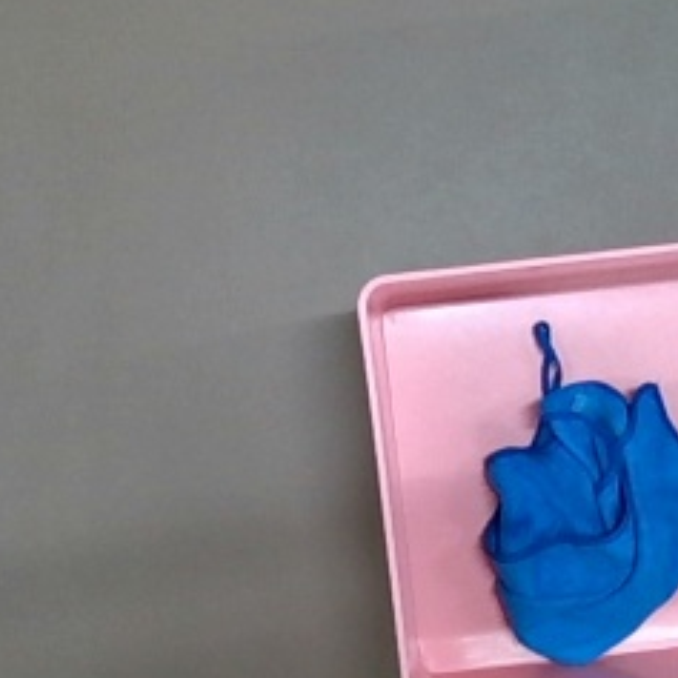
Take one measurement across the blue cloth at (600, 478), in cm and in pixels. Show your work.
Actual span ≈ 15.9 cm
Edge pixels: (515, 633), (652, 385)
Apparent span = sqrt((652 - 515)^2 + (633 - 385)^2) = 283 px
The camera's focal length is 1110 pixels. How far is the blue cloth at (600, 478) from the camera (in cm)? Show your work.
Depth = focal length * actual span / apparent span = 1110 * 15.9 / 283 = 62.4 cm
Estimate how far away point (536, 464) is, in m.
0.616
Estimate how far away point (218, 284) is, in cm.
62.9
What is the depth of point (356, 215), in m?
0.622
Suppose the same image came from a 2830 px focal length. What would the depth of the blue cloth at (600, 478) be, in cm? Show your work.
Depth = focal length * actual span / apparent span = 2830 * 15.9 / 283 = 159.0 cm
